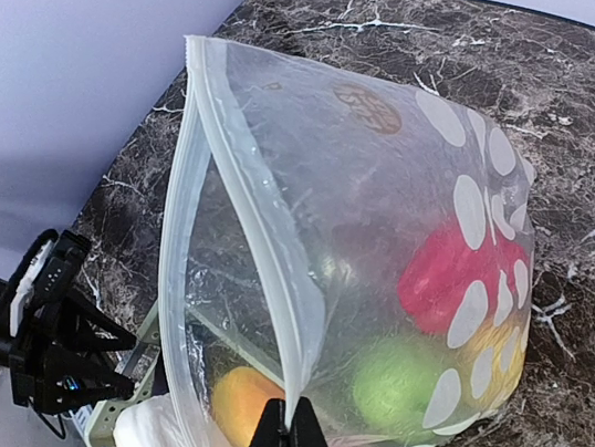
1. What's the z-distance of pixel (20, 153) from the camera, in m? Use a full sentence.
Pixel (20, 153) appears at a camera distance of 0.552 m.
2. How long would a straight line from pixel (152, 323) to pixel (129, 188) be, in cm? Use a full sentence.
As the crow flies, pixel (152, 323) to pixel (129, 188) is 32.7 cm.
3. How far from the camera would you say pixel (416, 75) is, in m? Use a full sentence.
The depth of pixel (416, 75) is 0.432 m.
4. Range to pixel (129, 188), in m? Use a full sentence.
Measured from the camera, pixel (129, 188) is 0.595 m away.
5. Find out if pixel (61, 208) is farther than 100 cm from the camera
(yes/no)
No.
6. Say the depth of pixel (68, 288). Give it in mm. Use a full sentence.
The range from the camera to pixel (68, 288) is 244 mm.
